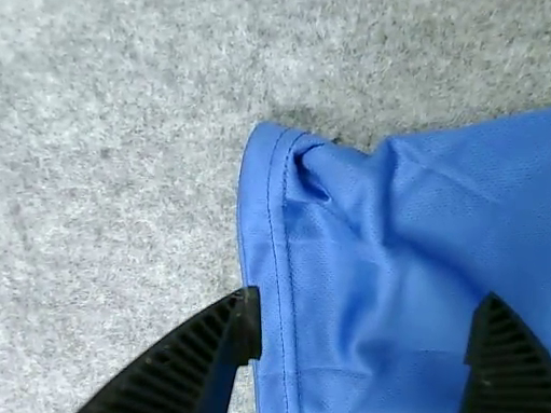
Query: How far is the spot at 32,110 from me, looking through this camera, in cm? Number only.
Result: 17.8
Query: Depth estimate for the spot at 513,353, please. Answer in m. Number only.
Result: 0.099
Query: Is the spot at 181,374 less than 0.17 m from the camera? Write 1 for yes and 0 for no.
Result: 1
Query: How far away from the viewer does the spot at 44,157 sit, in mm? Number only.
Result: 184
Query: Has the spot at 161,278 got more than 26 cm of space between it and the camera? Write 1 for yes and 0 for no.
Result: 0
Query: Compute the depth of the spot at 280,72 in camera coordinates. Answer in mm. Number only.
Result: 174
